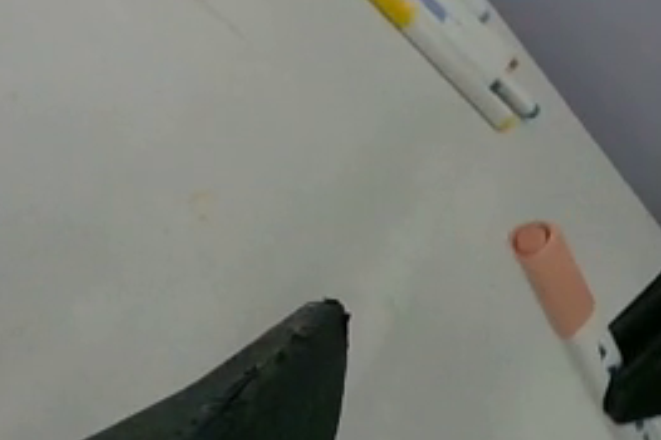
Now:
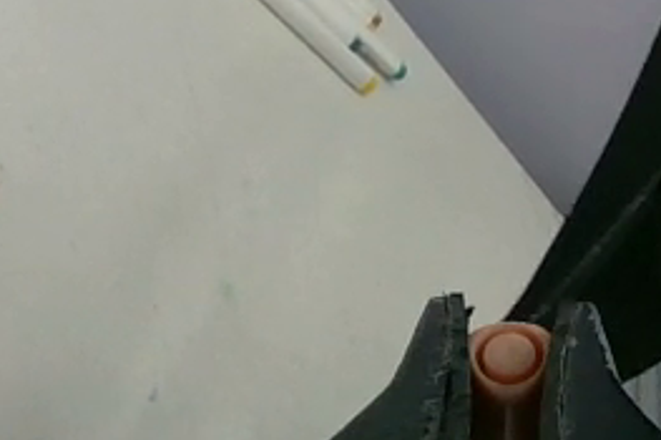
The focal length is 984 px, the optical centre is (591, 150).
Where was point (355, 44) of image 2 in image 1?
[495, 85]
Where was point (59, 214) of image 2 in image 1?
[259, 227]
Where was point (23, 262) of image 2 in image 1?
[234, 266]
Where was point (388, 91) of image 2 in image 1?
[523, 129]
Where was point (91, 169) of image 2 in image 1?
[283, 190]
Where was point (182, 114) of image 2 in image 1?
[353, 144]
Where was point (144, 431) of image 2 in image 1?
hidden
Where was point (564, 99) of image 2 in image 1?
out of view
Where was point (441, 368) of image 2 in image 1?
on the gripper
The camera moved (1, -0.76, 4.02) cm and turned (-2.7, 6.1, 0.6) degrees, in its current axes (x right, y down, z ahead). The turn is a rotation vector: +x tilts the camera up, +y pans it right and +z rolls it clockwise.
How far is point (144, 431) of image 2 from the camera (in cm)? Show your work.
Same point in image 1: hidden, so can't triangulate
Estimated depth ≈ 31.9 cm
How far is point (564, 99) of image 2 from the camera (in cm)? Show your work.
Same point in image 1: out of view, so can't triangulate
Estimated depth ≈ 72.7 cm
